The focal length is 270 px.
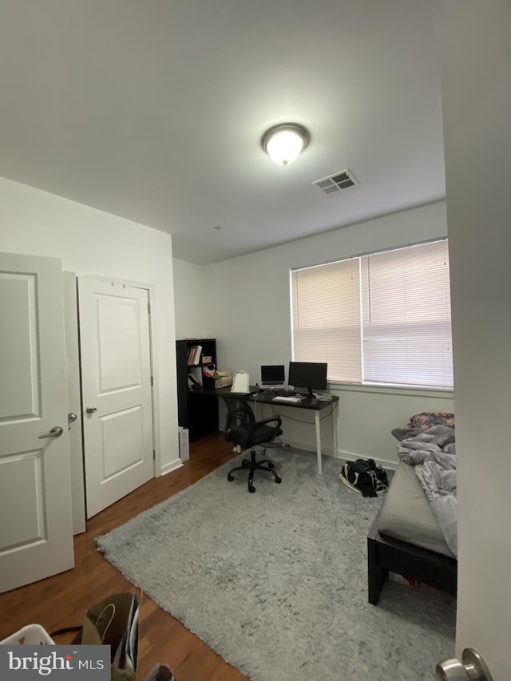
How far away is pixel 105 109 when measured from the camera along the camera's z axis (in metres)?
1.41

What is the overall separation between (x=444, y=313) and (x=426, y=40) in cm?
215

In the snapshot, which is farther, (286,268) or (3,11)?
(286,268)

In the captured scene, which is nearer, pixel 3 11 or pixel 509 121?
pixel 509 121

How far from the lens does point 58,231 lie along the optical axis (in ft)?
7.23

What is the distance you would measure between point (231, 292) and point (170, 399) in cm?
186

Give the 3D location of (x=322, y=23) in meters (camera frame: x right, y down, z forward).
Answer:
(0.26, -1.26, 1.06)

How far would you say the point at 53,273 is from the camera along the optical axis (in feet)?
5.86

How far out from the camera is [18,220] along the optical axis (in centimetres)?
199

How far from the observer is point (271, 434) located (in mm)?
2691

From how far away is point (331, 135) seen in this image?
1.64 meters

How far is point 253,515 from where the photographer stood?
222cm

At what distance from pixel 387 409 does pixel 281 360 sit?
141 centimetres

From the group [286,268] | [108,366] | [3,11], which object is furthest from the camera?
[286,268]

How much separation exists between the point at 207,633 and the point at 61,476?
4.23 ft

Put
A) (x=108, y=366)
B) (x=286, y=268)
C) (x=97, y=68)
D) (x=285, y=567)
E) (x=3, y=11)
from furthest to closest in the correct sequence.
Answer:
(x=286, y=268)
(x=108, y=366)
(x=285, y=567)
(x=97, y=68)
(x=3, y=11)

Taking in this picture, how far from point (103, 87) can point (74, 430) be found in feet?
7.55

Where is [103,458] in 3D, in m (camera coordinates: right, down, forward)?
(-1.37, 1.06, 2.40)

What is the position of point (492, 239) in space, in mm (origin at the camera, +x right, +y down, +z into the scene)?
(390, -166, 439)

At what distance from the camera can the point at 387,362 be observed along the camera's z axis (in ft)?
9.78

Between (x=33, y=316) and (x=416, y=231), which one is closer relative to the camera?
(x=33, y=316)

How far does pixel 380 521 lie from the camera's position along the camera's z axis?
1470 mm

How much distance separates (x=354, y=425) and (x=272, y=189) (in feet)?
8.63
